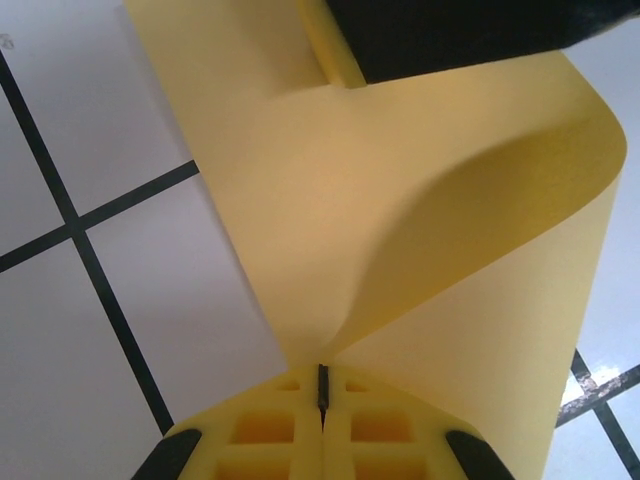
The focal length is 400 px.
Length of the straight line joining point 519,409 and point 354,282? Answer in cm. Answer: 5.3 cm
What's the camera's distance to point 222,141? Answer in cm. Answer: 10.5 cm
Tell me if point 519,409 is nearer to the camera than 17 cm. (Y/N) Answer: Y
